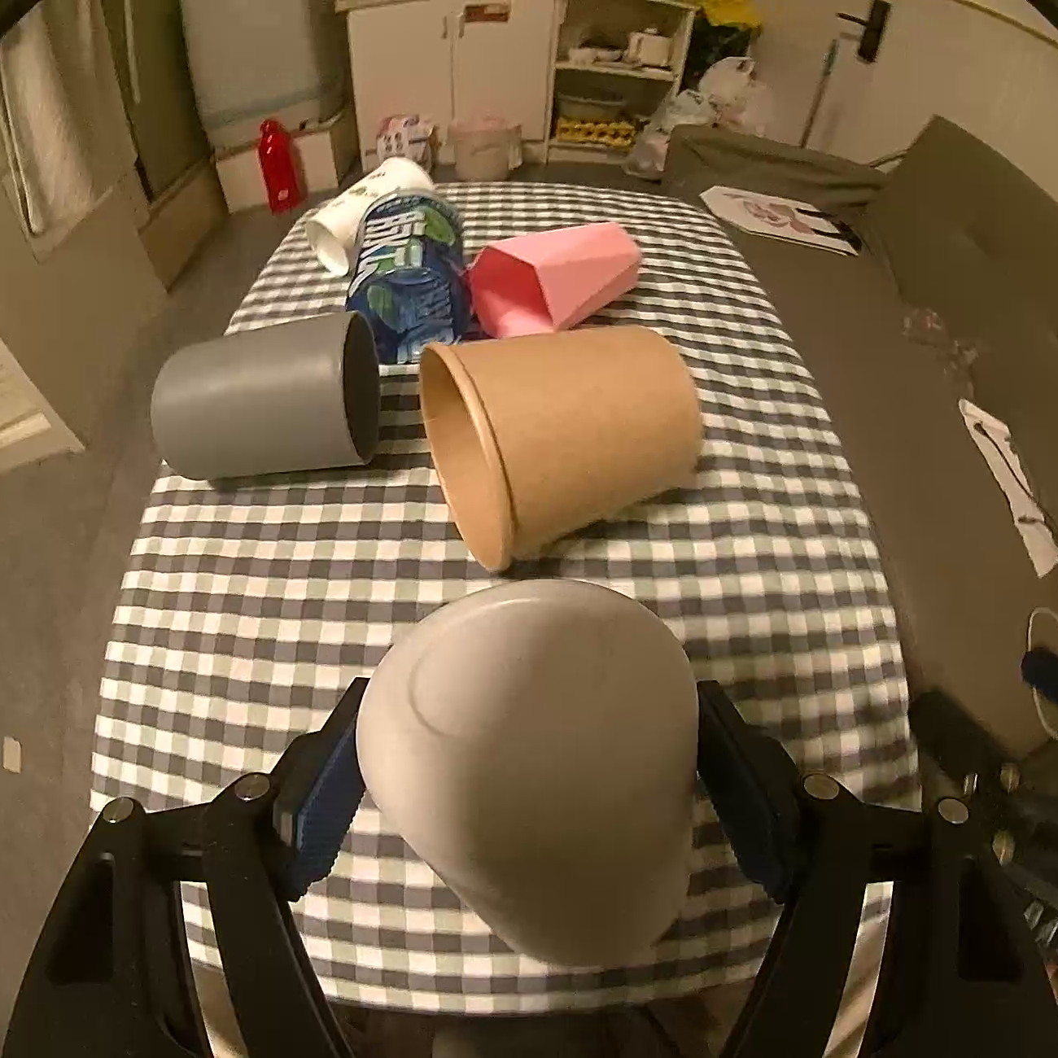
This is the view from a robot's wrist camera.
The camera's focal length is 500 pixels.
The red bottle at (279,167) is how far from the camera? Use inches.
Around 45.8 in.
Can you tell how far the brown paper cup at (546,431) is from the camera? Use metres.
0.149 m, roughly.
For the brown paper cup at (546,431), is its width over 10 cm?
No
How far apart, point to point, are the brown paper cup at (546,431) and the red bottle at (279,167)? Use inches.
Close to 73.9 in.
